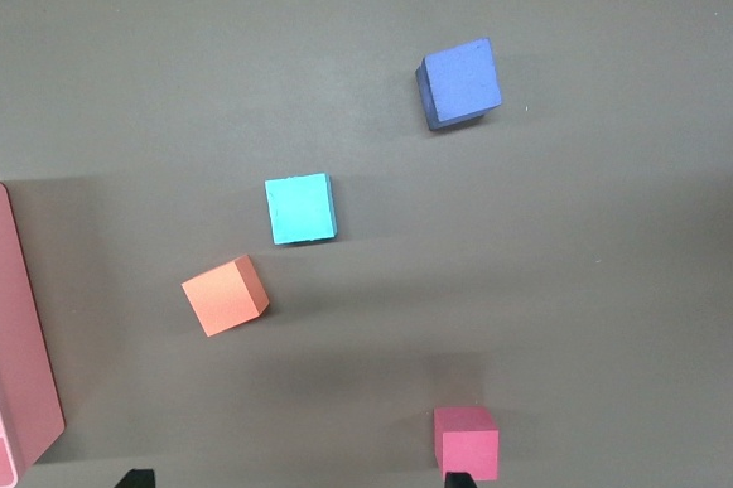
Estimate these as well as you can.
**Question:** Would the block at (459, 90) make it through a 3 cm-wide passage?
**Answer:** No

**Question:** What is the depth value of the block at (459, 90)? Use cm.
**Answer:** 43.2 cm

